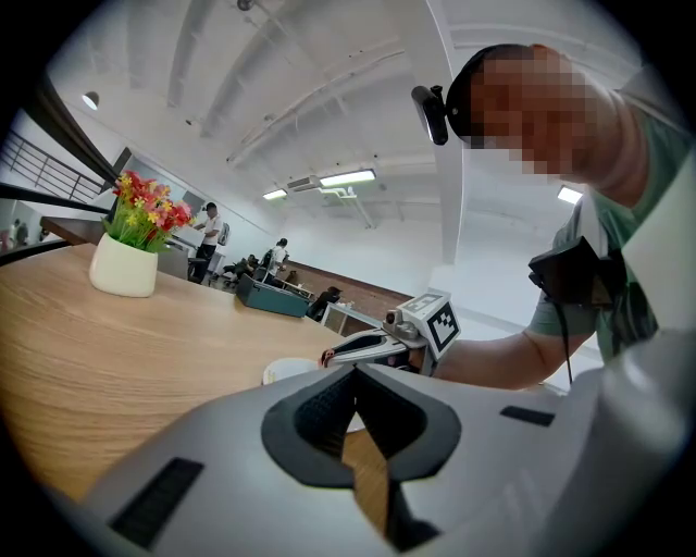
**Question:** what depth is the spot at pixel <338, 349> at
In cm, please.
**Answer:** I'd say 22.0 cm.

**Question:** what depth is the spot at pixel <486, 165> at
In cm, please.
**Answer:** I'd say 159.6 cm.

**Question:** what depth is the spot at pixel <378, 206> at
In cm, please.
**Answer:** I'd say 351.4 cm.

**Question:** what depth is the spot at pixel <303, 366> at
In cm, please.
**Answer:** I'd say 23.6 cm.

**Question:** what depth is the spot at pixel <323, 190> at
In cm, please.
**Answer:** I'd say 306.3 cm.

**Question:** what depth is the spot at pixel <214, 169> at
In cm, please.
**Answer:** I'd say 356.7 cm.

